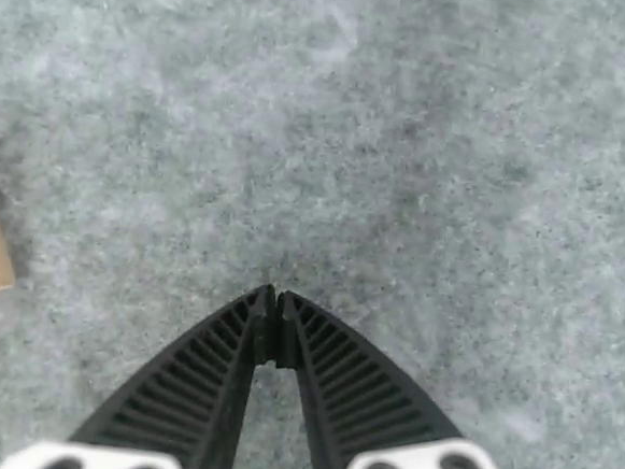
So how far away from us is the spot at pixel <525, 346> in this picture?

14.4 cm.

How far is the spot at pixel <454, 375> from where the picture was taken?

14.1 cm.

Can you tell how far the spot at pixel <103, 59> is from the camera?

13.6 cm.

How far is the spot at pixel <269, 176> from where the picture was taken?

13.9 cm.

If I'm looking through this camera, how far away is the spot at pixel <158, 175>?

13.5 cm.

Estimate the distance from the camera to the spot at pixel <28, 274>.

13.0 cm.

